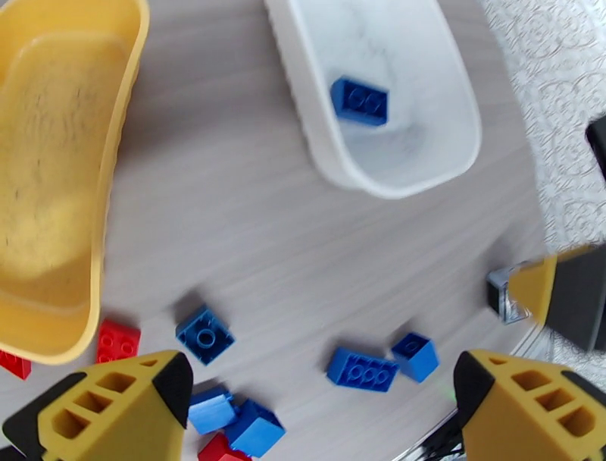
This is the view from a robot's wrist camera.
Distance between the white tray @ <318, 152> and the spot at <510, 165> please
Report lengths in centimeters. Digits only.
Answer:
33.3
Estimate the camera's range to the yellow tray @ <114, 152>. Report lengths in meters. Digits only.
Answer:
0.146
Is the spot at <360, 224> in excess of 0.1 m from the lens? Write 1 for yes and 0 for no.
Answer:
1
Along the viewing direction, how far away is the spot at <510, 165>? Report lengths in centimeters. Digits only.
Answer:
39.8
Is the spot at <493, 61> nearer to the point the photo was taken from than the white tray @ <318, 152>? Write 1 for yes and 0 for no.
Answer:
0
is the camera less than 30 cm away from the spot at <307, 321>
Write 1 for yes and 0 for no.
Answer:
1
